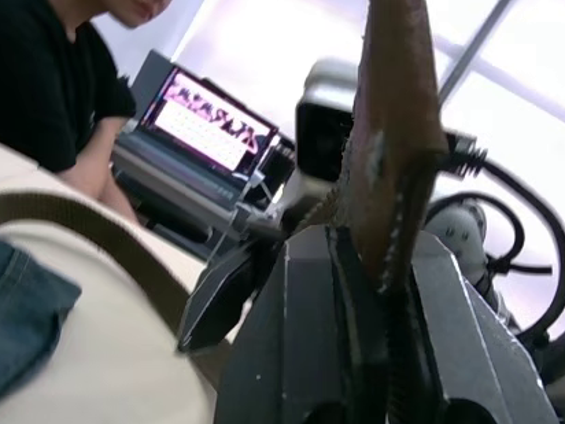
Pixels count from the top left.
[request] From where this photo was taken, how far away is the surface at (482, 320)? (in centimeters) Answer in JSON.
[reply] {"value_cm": 6.5}
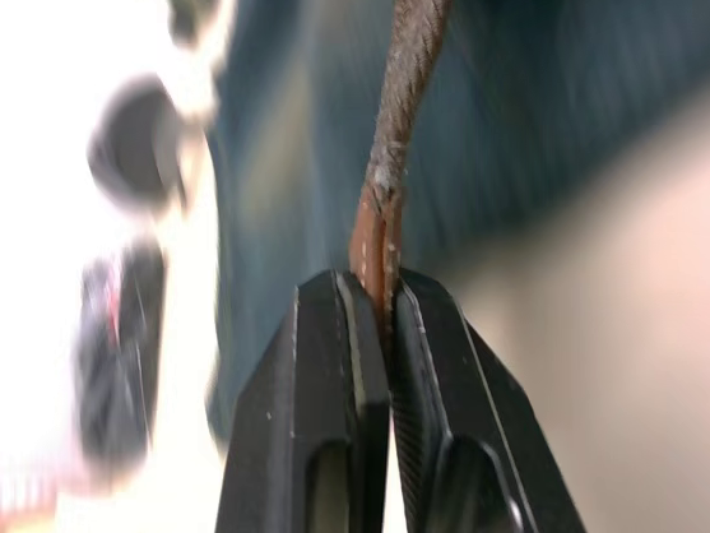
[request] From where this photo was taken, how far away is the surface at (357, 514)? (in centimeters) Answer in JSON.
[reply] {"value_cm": 6.3}
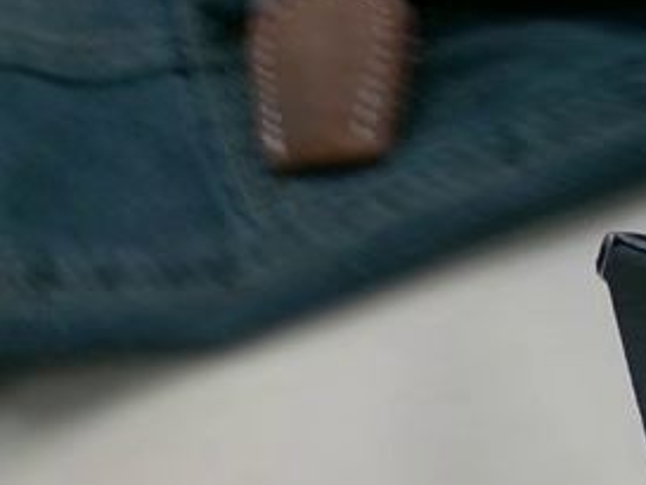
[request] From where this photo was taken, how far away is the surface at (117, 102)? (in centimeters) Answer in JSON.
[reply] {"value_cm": 19.2}
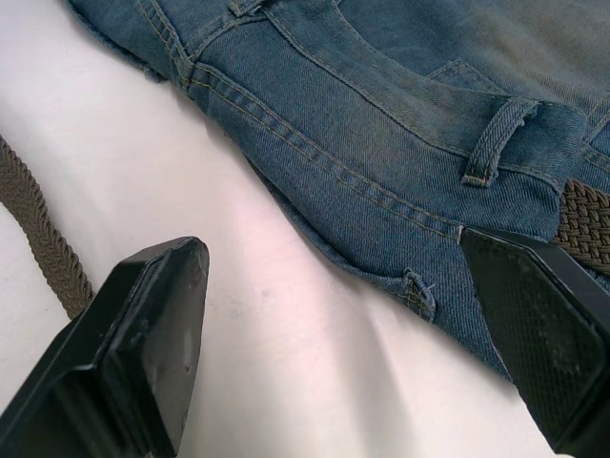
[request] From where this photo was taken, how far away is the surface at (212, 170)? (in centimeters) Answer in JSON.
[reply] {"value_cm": 18.0}
